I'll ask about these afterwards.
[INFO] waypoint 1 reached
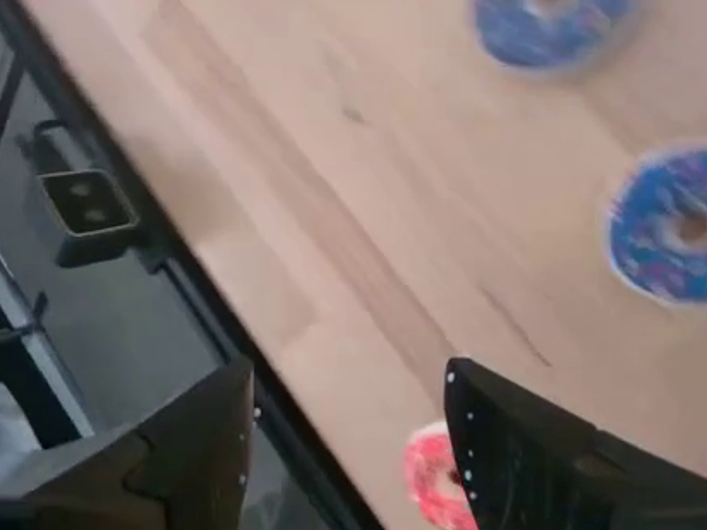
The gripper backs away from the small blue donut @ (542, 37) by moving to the left.
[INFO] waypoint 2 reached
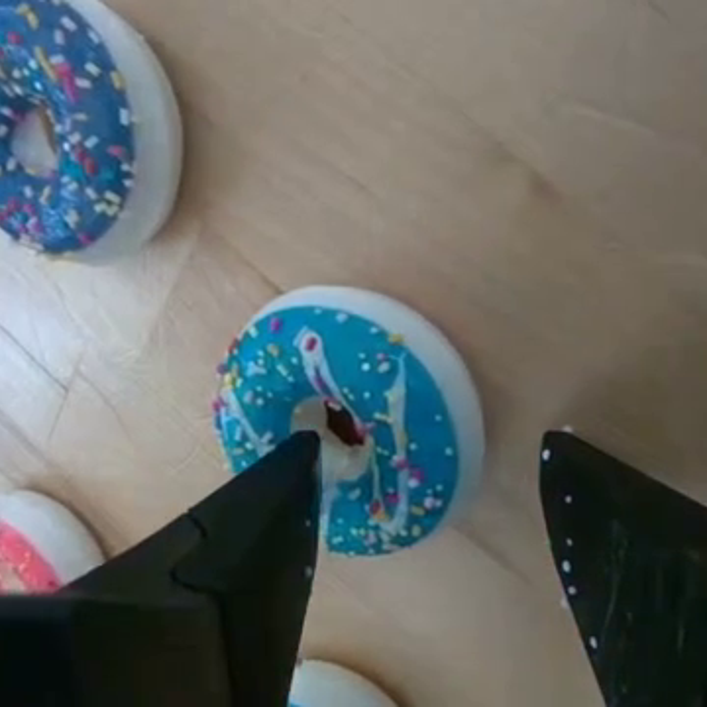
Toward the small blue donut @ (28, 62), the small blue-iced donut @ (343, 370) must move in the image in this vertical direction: up.
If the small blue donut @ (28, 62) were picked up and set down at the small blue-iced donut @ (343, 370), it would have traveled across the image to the right.
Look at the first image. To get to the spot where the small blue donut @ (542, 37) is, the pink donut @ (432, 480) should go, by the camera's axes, 0.020 m to the right, 0.157 m up and 0.060 m back.
